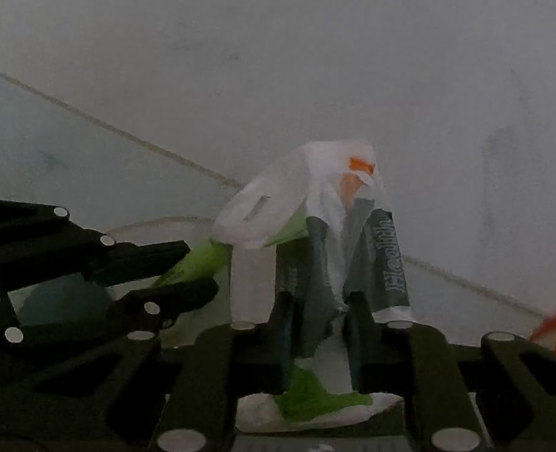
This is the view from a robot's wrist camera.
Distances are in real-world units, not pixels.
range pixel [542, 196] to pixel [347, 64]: 16.2 cm
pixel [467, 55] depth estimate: 30.4 cm
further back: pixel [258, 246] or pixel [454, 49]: pixel [454, 49]
